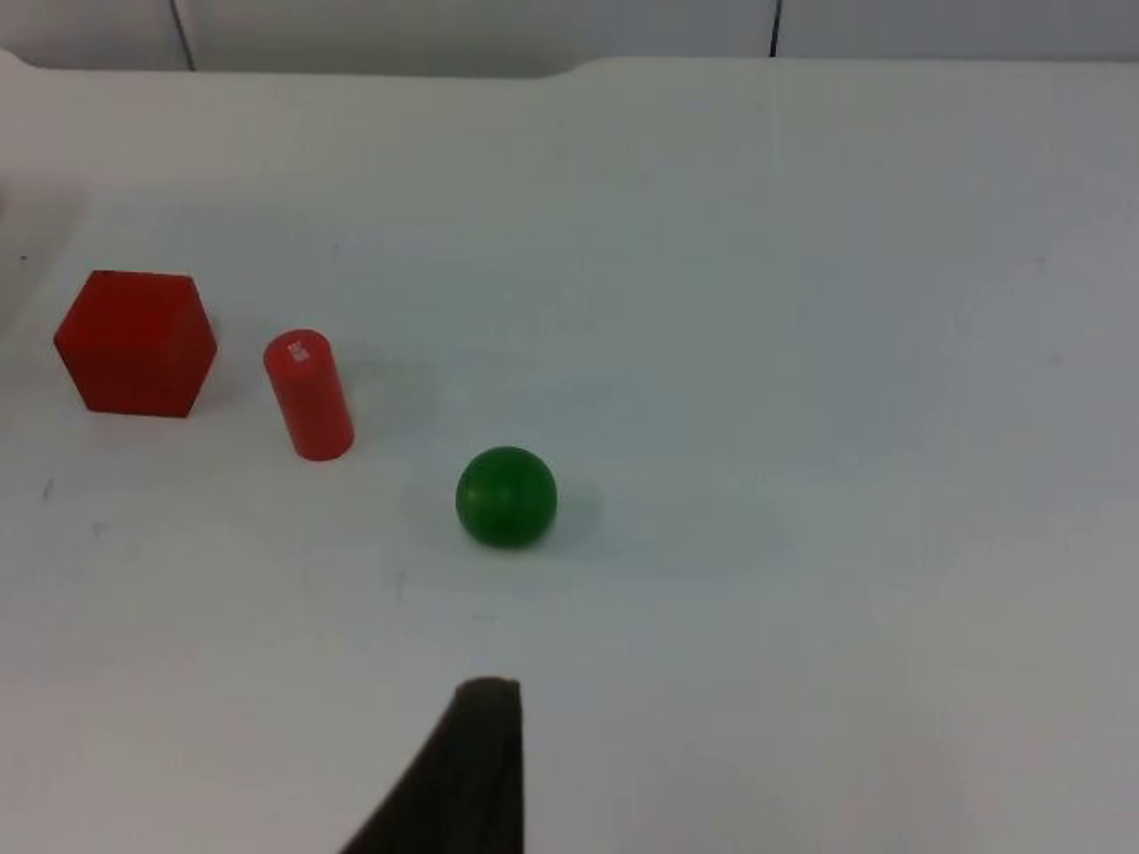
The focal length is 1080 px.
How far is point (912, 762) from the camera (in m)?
0.41
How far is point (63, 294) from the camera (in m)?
0.59
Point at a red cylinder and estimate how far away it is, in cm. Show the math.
Position in the image: (298, 356)
Edges: (279, 405), (340, 384)
Size in the image = sqrt((340 - 279)^2 + (405 - 384)^2) = 65 px
Real size ≈ 2.8 cm
Depth = focal length * real size / size in the image = 1080 * 2.8 / 65 = 46.5 cm
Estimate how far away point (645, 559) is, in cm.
46.7
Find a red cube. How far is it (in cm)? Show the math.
Position in the image: (136, 347)
Edges: (54, 338), (214, 348)
Size in the image = sqrt((214 - 54)^2 + (348 - 338)^2) = 160 px
Real size ≈ 7.4 cm
Depth = focal length * real size / size in the image = 1080 * 7.4 / 160 = 50.0 cm
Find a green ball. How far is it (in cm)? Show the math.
Position in the image: (504, 493)
Edges: (456, 497), (556, 497)
Size in the image = 556 - 456 = 100 px
Real size ≈ 4.2 cm
Depth = focal length * real size / size in the image = 1080 * 4.2 / 100 = 45.4 cm
